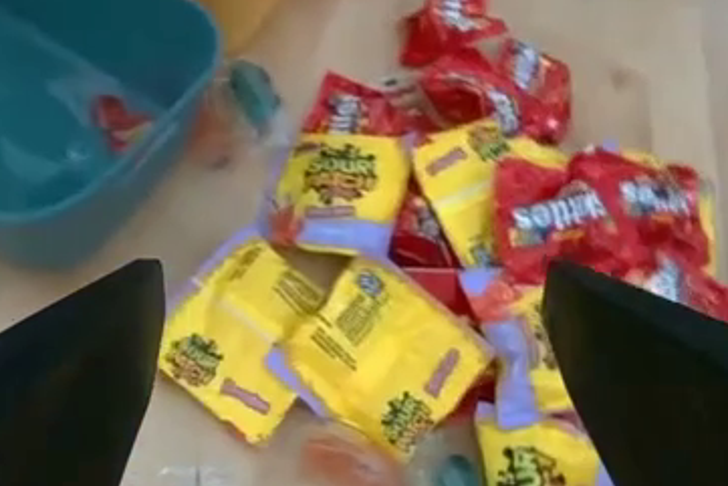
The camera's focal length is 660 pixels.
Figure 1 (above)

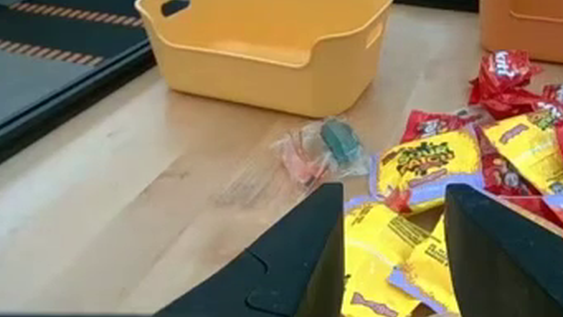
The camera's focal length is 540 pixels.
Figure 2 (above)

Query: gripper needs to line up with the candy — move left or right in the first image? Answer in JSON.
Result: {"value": "left"}
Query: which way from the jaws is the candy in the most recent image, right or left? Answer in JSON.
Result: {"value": "right"}
